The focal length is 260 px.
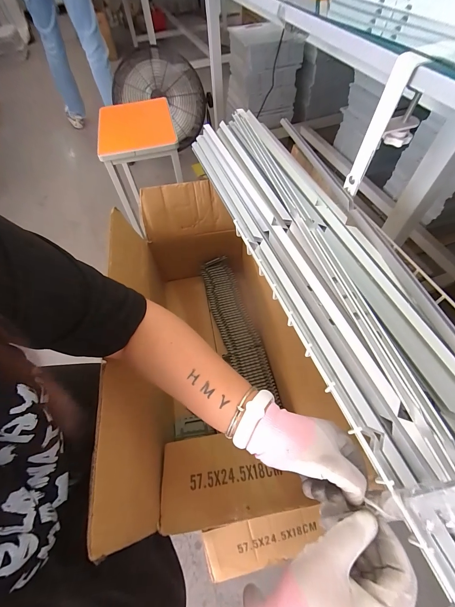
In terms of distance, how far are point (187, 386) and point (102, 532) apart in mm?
183

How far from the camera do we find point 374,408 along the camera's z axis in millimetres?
266

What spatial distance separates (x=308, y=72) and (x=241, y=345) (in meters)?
1.289

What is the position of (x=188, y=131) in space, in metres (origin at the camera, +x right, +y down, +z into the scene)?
(-0.201, -0.896, 1.374)

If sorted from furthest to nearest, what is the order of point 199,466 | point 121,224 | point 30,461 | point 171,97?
1. point 171,97
2. point 121,224
3. point 199,466
4. point 30,461

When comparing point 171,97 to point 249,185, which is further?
point 171,97

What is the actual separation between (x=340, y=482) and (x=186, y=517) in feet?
0.840

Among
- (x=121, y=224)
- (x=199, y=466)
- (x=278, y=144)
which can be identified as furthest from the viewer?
(x=121, y=224)

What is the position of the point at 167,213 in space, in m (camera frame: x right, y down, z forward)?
(-0.146, -0.219, 0.640)

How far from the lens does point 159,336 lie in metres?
0.327

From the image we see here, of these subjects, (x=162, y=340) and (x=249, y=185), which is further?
(x=249, y=185)

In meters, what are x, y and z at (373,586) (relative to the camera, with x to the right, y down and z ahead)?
(0.113, 0.220, 0.206)

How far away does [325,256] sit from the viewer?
341 millimetres

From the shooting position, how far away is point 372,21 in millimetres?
380

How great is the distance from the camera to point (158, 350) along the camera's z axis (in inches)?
12.79

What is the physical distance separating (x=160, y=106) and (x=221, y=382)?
1014 mm

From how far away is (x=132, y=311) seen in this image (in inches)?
12.96

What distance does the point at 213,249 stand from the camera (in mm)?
718

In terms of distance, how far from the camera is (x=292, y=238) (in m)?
0.382

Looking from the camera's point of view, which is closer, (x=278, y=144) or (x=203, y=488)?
(x=203, y=488)

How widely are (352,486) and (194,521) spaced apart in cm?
25.7

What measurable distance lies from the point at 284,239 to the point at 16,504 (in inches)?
16.45

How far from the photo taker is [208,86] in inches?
80.61
